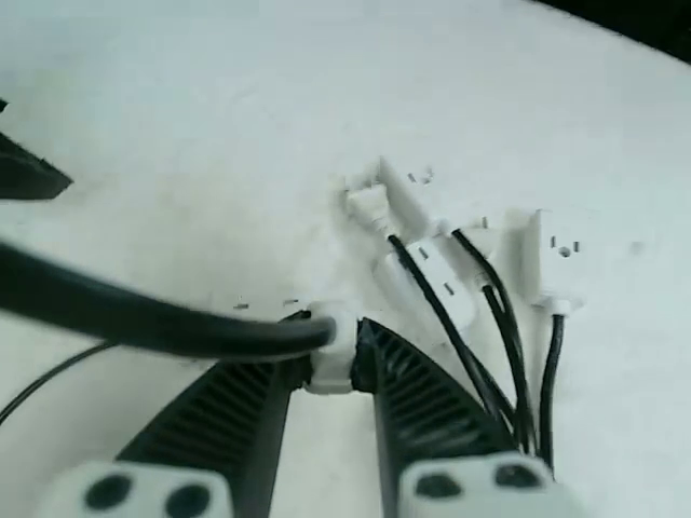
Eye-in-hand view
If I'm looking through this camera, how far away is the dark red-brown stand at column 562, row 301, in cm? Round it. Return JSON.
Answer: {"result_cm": null}
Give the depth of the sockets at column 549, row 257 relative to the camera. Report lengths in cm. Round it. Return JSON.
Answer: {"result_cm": 24}
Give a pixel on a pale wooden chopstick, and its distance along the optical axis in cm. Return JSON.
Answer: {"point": null, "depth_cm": null}
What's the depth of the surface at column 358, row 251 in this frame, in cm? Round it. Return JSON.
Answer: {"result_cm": 25}
